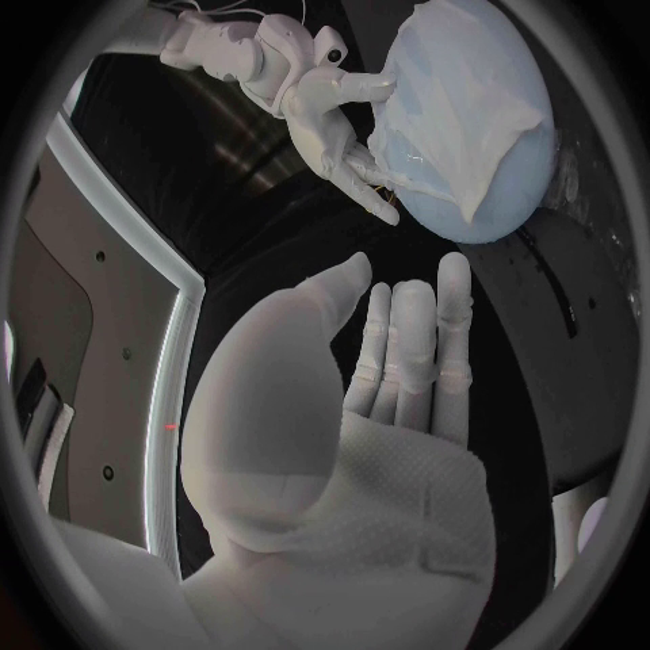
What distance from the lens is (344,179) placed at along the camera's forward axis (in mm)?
181

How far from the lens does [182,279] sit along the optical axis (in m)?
1.222

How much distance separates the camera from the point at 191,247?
120.3 cm

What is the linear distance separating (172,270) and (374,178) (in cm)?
159.7

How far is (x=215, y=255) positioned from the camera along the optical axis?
1.299 metres

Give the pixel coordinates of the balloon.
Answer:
(522, 178)

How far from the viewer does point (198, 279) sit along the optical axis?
1384 mm

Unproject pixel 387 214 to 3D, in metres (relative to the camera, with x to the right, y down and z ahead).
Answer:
(0.068, -0.101, 0.186)

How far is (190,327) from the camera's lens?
48.94 inches

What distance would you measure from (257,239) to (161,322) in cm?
85.4

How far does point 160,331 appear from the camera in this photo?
992 millimetres

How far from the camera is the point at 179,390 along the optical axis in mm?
1033

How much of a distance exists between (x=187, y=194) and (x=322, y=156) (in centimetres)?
127.2

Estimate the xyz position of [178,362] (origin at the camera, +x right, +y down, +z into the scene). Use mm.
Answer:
(-1080, 203, 1086)
